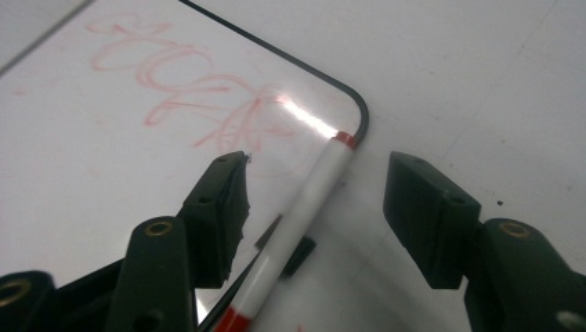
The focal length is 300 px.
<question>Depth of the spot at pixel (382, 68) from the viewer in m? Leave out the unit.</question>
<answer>0.147</answer>
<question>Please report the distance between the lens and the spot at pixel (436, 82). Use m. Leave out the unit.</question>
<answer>0.140</answer>
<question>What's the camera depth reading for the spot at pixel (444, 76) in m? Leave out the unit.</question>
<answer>0.140</answer>
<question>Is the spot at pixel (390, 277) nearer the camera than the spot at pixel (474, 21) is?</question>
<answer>Yep.</answer>
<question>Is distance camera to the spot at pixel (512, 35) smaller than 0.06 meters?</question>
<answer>Nope.</answer>
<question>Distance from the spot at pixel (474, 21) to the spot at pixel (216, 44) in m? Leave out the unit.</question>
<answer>0.135</answer>
